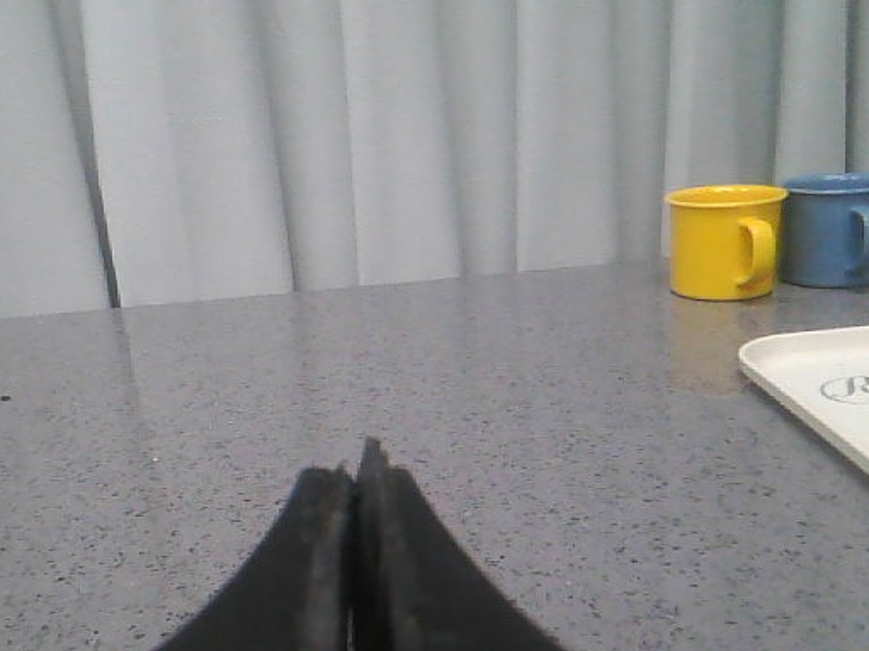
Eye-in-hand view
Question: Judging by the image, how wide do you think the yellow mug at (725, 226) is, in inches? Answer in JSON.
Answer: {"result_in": 2.6}

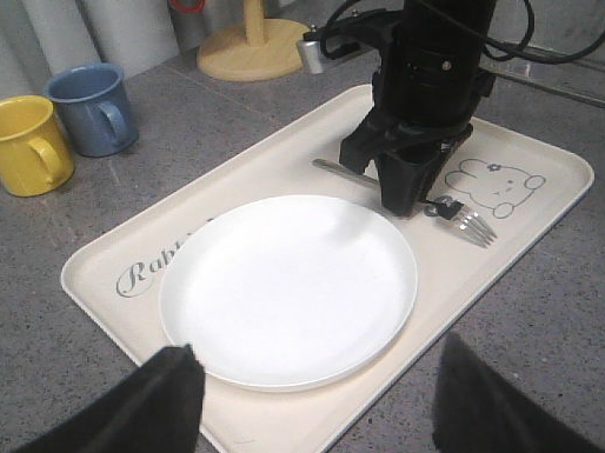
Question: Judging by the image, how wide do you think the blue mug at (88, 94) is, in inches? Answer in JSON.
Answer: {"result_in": 2.5}

